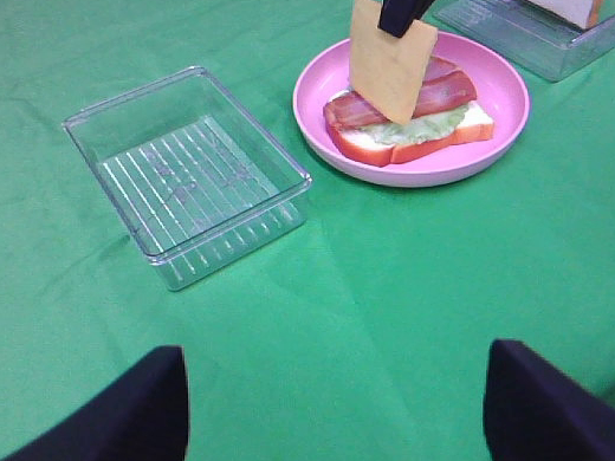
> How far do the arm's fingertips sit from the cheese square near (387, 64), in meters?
0.379 meters
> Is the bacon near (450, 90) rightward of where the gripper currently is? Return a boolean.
True
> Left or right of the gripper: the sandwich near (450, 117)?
Right
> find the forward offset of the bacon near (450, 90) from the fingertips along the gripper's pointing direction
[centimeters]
43.0 centimeters
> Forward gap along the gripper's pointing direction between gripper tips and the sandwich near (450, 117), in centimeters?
40.9 centimeters
